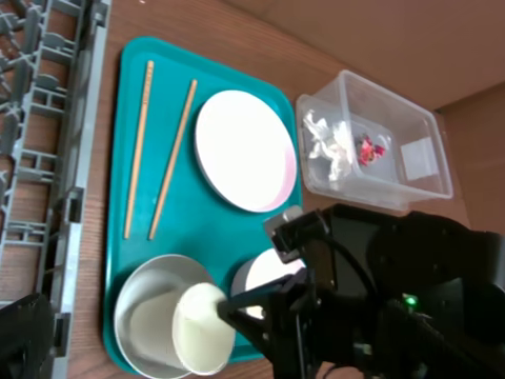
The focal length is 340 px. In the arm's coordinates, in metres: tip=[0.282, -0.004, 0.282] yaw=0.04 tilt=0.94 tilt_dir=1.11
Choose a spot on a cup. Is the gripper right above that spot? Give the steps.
Cup: at (182, 337)
Where the gripper would land: (68, 305)
Offset right in the picture ~ 0.101 m
Offset up in the picture ~ -0.025 m
Picture right, in the arm's axes = (cos(yaw), sin(yaw)) = (cos(0.04), sin(0.04)) = (0.999, 0.040)
Picture up, in the arm's axes = (-sin(yaw), cos(yaw)) = (-0.040, 0.999)
Move = offset right * picture right + offset up * picture up = 0.101 * (0.999, 0.040) + (-0.025) * (-0.040, 0.999) = (0.102, -0.021) m
Target = tip + move = (0.282, -0.004) + (0.102, -0.021) = (0.384, -0.025) m
Length of the move = sqrt(0.102**2 + (-0.021)**2) = 0.104 m
Lined up (within 0.02 m)? 0.104 >= 0.02, so no
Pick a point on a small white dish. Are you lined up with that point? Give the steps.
Small white dish: at (245, 154)
Where the gripper would land: (68, 305)
Offset right in the picture ~ 0.238 m
Offset up in the picture ~ 0.219 m
Picture right, in the arm's axes = (cos(yaw), sin(yaw)) = (cos(0.04), sin(0.04)) = (0.999, 0.040)
Picture up, in the arm's axes = (-sin(yaw), cos(yaw)) = (-0.040, 0.999)
Move = offset right * picture right + offset up * picture up = 0.238 * (0.999, 0.040) + 0.219 * (-0.040, 0.999) = (0.229, 0.228) m
Target = tip + move = (0.282, -0.004) + (0.229, 0.228) = (0.511, 0.224) m
Length of the move = sqrt(0.229**2 + 0.228**2) = 0.323 m
Lined up (within 0.02 m)? 0.323 >= 0.02, so no
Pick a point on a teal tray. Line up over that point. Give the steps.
Teal tray: at (210, 232)
Where the gripper would land: (68, 305)
Offset right in the picture ~ 0.184 m
Offset up in the picture ~ 0.095 m
Picture right, in the arm's axes = (cos(yaw), sin(yaw)) = (cos(0.04), sin(0.04)) = (0.999, 0.040)
Picture up, in the arm's axes = (-sin(yaw), cos(yaw)) = (-0.040, 0.999)
Move = offset right * picture right + offset up * picture up = 0.184 * (0.999, 0.040) + 0.095 * (-0.040, 0.999) = (0.180, 0.102) m
Target = tip + move = (0.282, -0.004) + (0.180, 0.102) = (0.462, 0.098) m
Length of the move = sqrt(0.180**2 + 0.102**2) = 0.207 m
Already lined up (within 0.02 m)? 0.207 >= 0.02, so no
